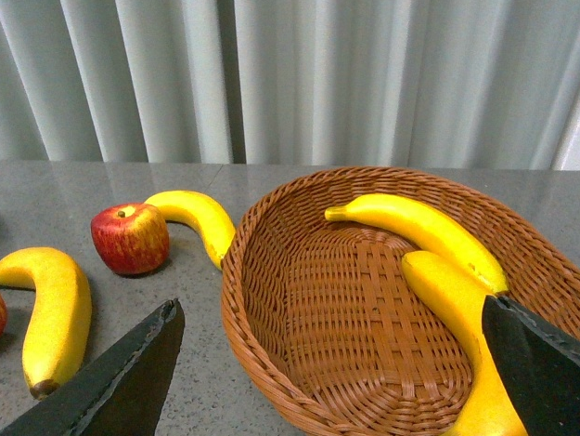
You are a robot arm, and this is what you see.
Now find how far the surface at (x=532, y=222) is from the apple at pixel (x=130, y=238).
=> around 18.6 inches
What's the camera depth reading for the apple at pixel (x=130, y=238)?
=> around 13.7 inches
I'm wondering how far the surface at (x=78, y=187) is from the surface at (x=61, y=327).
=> around 14.3 inches
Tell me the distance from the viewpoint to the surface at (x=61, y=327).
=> around 10.5 inches
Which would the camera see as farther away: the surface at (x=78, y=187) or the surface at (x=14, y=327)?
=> the surface at (x=78, y=187)
